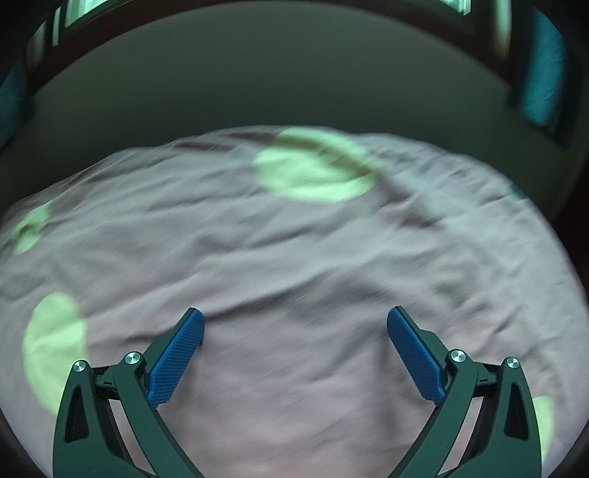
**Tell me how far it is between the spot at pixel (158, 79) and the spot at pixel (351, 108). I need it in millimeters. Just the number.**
504

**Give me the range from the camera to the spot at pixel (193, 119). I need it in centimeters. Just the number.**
45.8

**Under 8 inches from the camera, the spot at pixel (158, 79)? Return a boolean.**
False

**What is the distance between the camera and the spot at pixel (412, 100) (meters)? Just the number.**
0.453

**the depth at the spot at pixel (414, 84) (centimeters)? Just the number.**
42.2

